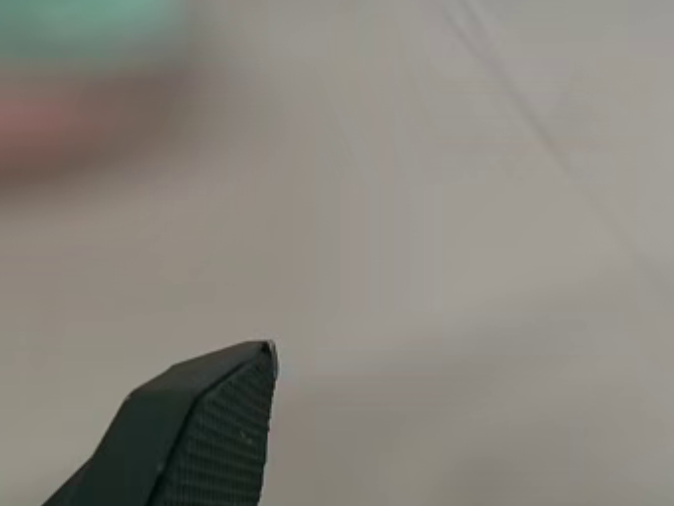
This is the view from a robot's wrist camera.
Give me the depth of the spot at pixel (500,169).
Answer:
29.6 centimetres
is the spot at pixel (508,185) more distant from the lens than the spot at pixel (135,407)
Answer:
Yes
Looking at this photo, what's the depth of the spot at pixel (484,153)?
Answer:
29.9 centimetres
